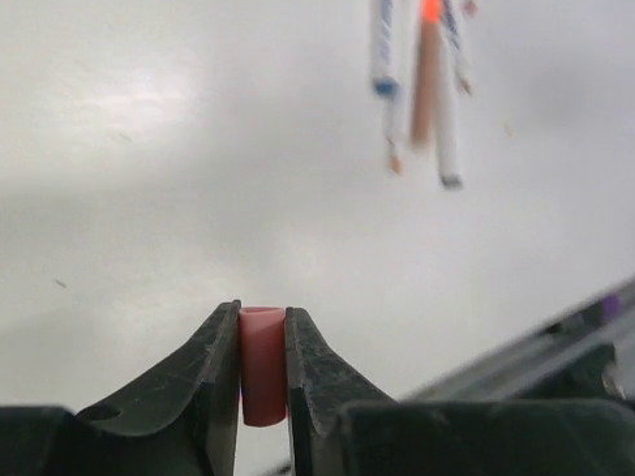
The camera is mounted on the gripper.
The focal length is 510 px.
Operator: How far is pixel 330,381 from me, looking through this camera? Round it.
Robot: Around 9 centimeters
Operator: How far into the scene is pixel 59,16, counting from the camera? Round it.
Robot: Around 21 centimeters
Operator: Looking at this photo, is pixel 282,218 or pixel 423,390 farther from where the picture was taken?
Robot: Pixel 423,390
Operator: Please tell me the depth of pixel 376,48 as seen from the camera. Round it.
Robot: Around 31 centimeters
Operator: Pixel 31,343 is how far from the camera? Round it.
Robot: Around 21 centimeters
